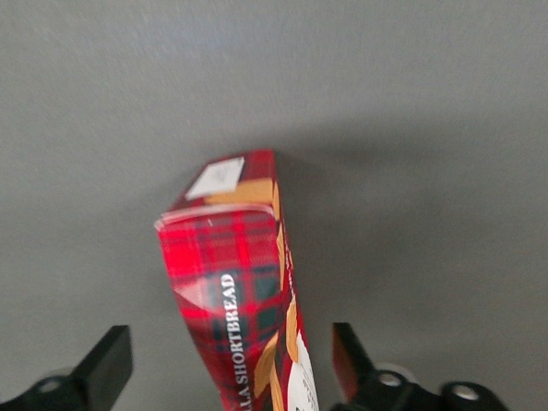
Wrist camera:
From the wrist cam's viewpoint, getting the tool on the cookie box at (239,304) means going up.
